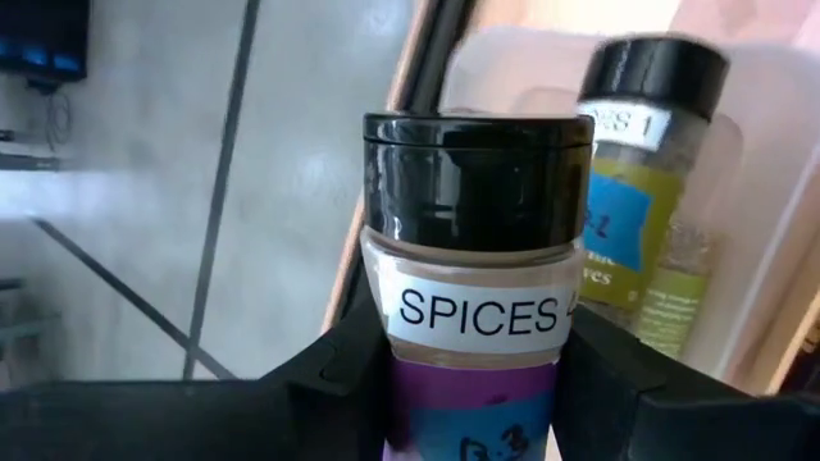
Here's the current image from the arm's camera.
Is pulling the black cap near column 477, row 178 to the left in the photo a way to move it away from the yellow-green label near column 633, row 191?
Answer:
yes
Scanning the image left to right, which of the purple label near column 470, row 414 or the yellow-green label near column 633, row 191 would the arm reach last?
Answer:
the yellow-green label
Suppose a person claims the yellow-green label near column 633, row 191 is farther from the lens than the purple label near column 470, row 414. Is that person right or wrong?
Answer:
right
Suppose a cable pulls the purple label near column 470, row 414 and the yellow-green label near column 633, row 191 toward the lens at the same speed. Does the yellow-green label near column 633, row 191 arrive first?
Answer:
no
